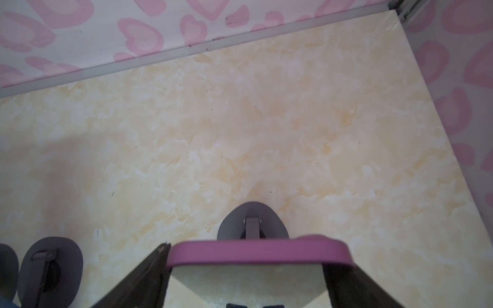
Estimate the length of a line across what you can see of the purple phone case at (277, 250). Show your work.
True size ≈ 6.5 cm
Edges: (169, 252), (349, 250)
Size in pixels = √((349 − 169)² + (252 − 250)²) = 180 px
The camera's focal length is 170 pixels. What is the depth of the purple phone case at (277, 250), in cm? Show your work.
Depth = focal length × true size / size in pixels = 170 × 6.5 / 180 = 6.1 cm
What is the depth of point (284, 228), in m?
0.208
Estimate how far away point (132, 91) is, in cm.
25.5
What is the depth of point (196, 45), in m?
0.279
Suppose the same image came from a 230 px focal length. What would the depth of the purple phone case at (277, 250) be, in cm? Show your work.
Depth = focal length × true size / size in pixels = 230 × 6.5 / 180 = 8.3 cm
